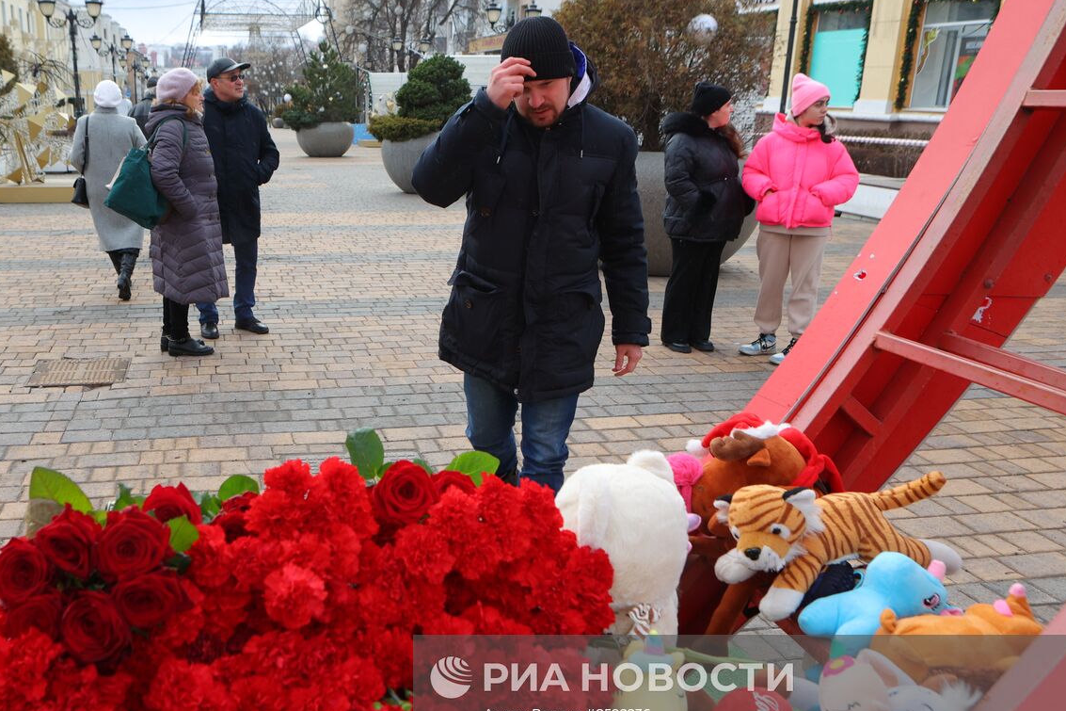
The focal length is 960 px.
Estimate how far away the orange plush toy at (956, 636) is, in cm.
181.9
